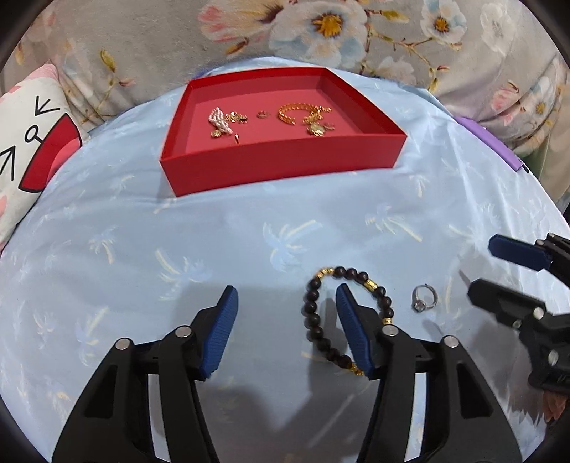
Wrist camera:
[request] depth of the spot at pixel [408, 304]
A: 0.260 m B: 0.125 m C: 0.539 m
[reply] B
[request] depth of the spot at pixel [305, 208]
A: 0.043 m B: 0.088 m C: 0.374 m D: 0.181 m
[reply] D
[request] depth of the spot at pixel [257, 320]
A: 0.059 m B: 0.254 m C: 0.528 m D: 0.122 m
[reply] D
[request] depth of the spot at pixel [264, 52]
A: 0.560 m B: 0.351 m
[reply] B
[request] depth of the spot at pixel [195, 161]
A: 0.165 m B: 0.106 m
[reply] A
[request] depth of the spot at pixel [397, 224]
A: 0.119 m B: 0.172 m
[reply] B
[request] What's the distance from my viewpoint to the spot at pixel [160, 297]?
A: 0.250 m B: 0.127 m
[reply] B
